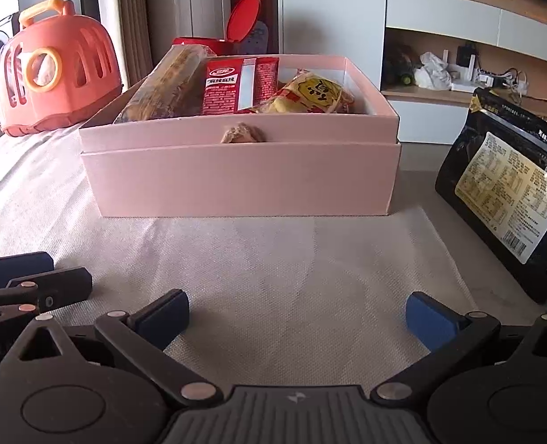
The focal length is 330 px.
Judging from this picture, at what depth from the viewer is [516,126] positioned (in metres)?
0.29

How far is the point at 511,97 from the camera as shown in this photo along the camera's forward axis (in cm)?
143.2

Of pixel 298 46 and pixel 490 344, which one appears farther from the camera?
pixel 298 46

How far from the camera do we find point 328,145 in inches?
7.03

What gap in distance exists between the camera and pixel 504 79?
1.47 metres

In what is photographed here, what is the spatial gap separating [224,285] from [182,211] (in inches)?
2.61

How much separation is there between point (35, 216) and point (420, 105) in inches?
62.06

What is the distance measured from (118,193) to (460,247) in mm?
360

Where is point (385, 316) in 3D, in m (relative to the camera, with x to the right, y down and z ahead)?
(0.053, 0.045, 0.147)

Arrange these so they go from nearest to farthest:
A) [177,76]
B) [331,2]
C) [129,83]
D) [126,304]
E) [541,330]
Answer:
[541,330]
[126,304]
[177,76]
[129,83]
[331,2]

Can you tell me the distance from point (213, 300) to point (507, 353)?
0.13m

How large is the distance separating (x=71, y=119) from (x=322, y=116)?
0.36 metres

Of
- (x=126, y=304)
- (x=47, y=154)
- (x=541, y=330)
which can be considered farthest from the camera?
(x=47, y=154)

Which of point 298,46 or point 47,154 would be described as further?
point 298,46

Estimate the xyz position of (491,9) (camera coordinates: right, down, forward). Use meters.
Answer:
(0.995, -0.994, 1.047)

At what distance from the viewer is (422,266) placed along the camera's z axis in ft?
0.56

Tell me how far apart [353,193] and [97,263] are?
163 mm

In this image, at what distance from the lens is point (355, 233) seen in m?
0.19

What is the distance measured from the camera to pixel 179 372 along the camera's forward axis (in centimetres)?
6.3

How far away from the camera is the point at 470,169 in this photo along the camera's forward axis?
14.64 inches

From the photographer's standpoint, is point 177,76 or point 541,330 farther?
point 177,76

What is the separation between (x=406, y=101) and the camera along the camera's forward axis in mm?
1395

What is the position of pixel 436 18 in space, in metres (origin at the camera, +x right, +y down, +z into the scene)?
(0.704, -0.901, 1.131)
